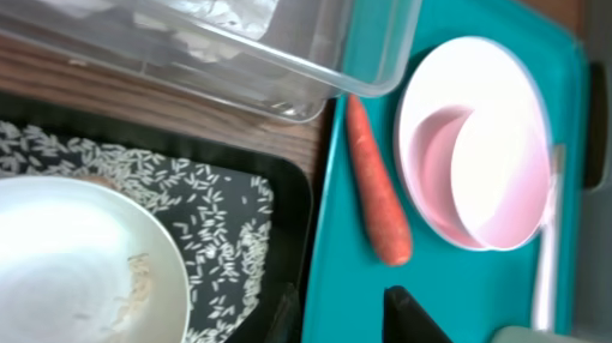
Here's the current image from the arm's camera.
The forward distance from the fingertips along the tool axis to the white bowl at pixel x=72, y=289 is 8.4 cm.
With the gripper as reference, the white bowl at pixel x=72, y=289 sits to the left.
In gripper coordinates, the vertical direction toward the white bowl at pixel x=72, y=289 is down.
